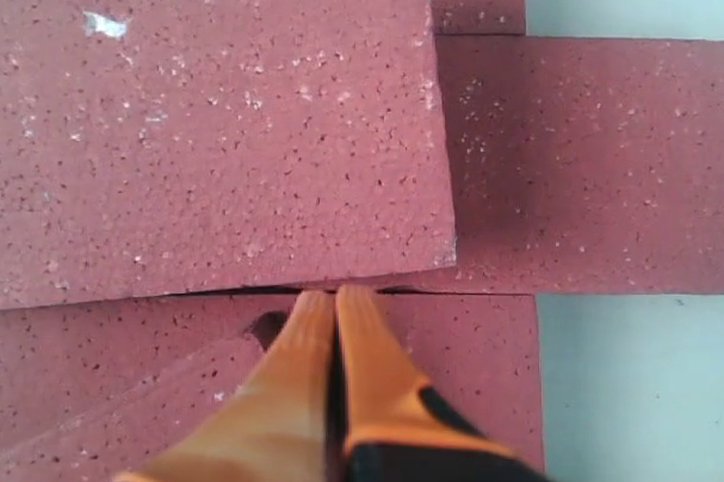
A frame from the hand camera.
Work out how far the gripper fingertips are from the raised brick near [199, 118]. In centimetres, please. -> approx. 11.3 centimetres
